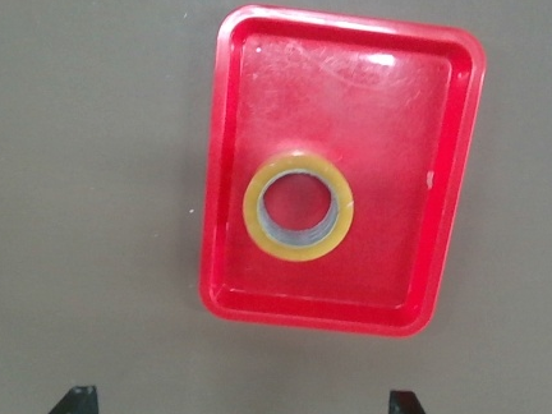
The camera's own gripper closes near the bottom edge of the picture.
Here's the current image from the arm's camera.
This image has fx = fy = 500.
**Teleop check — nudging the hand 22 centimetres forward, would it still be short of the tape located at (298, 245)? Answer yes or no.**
Yes.

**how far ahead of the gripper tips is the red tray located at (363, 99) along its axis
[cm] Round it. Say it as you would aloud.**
Thirty-seven centimetres.

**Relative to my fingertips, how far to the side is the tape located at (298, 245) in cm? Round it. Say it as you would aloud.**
Three centimetres right.

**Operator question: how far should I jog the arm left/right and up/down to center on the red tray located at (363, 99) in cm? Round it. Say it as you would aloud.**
Ten centimetres right, fifteen centimetres up.

